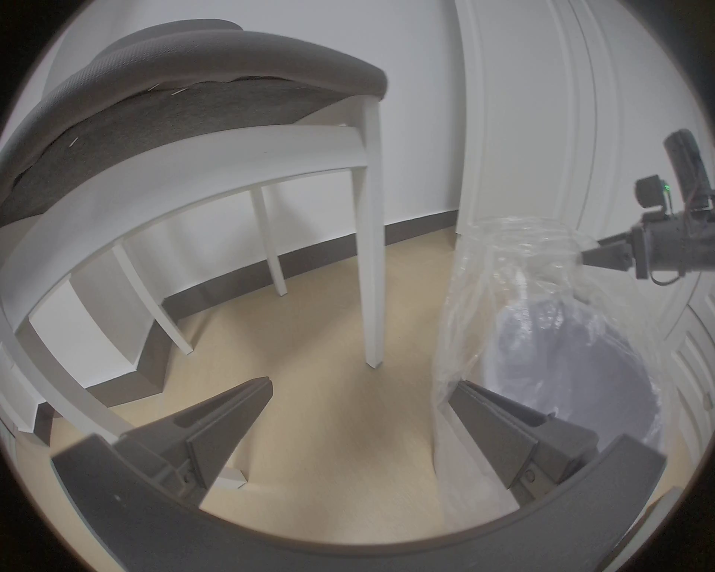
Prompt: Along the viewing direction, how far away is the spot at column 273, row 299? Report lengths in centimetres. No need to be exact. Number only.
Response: 57

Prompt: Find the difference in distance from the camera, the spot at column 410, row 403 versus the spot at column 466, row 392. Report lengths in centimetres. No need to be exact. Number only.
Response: 24

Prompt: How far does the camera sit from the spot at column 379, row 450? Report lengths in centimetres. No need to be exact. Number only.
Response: 24

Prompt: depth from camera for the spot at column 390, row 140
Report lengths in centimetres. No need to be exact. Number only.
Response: 59

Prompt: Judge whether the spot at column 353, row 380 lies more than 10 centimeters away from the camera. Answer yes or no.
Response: Yes

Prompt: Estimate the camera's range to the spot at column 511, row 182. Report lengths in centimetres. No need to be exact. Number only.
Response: 43

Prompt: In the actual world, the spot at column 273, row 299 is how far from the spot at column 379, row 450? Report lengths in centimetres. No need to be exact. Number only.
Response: 49

